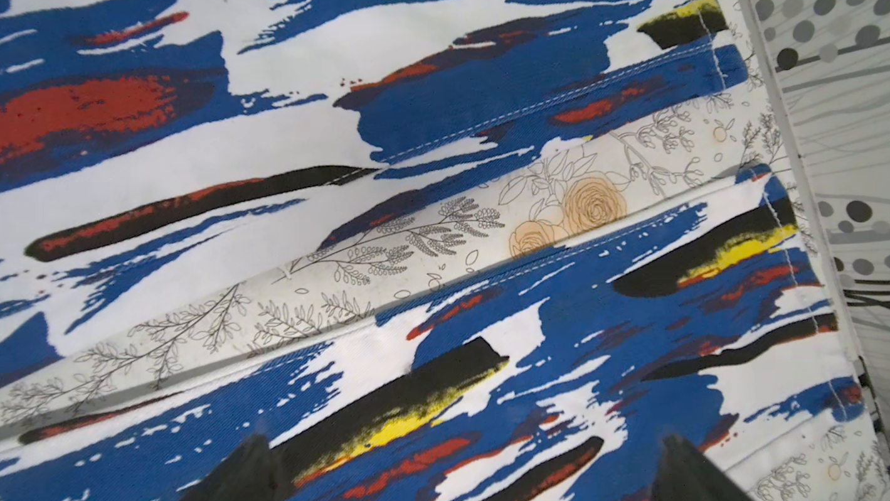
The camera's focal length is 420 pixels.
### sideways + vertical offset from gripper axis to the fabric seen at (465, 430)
left by 0.1cm / down by 9.5cm

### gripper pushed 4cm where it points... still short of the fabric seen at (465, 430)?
yes

